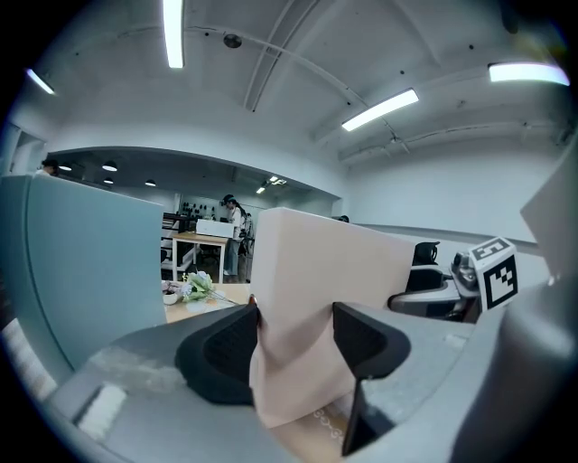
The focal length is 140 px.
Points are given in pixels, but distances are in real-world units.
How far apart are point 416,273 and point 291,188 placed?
6044 mm

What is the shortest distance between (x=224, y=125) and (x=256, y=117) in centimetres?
66.7

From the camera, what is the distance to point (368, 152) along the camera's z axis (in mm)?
2512

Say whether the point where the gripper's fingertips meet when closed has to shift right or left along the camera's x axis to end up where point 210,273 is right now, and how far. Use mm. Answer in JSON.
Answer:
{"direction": "left", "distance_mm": 1586}

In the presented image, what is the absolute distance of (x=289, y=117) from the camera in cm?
236.1

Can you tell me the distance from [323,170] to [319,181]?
0.327 meters

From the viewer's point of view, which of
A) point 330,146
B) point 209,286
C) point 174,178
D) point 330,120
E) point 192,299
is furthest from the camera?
point 174,178

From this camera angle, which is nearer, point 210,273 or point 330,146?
point 210,273

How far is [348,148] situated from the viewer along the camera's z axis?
115.31 inches

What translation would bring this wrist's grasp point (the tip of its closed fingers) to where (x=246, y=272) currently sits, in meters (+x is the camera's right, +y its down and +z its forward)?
(-1.022, 0.729, 2.629)

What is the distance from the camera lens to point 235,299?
1.617 feet

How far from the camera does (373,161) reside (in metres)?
2.731

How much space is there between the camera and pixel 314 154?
9.525 ft

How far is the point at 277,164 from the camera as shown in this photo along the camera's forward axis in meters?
2.552

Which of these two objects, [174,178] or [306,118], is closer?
[306,118]

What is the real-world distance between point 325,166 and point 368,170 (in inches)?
40.54

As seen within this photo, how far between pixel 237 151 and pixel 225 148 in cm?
23.5

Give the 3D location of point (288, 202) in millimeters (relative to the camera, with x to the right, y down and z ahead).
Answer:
(-251, -1492, 5963)

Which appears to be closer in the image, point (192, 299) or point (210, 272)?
point (192, 299)

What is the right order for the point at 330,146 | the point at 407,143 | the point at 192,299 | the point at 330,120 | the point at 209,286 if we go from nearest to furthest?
the point at 192,299 → the point at 209,286 → the point at 407,143 → the point at 330,120 → the point at 330,146

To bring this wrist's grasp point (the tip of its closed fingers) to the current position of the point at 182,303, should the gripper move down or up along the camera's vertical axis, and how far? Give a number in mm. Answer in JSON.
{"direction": "down", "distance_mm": 185}

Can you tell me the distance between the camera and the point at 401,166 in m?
2.152

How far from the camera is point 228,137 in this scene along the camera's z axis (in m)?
2.053

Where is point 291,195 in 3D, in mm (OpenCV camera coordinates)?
(-130, -1775, 5935)

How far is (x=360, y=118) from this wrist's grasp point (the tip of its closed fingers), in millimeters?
2386

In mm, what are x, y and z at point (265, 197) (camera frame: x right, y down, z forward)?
(-1304, -1760, 6112)

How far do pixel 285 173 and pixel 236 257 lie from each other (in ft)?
6.310
